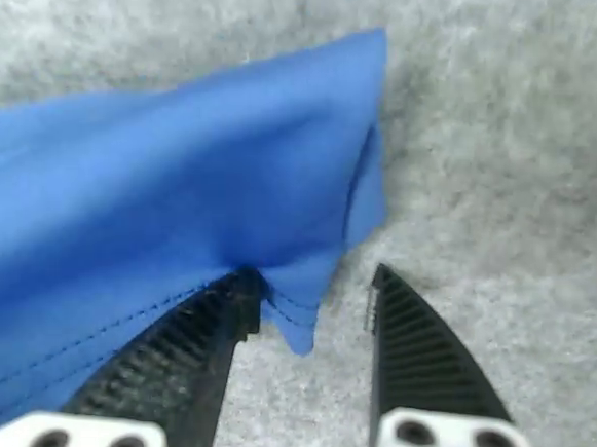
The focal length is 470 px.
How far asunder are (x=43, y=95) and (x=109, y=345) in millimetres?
67

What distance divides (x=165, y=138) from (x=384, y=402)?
2.56 inches

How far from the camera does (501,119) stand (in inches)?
3.87

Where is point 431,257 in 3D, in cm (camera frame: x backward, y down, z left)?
(-11.5, 0.8, -3.2)

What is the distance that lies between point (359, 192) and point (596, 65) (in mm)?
52

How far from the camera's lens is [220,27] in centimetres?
9.1

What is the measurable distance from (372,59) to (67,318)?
9.8cm

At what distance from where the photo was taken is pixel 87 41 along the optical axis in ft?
0.30

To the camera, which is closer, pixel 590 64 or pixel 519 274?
pixel 590 64

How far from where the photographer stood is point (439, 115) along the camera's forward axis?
9.8 cm

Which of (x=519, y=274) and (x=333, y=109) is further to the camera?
(x=519, y=274)

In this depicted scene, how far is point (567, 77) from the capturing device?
94 mm

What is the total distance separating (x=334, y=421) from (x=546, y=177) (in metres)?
0.09

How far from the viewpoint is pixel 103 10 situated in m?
0.09

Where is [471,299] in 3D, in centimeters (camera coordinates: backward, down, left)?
(-12.1, 1.9, -4.4)

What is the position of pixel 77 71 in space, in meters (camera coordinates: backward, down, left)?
(-0.095, -0.031, 0.046)

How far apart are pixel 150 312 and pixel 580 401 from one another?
0.408ft

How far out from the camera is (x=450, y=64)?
0.306 feet

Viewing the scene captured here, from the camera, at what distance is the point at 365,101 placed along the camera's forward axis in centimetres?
9.1

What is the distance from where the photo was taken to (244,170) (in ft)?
0.33

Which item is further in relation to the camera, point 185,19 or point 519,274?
point 519,274
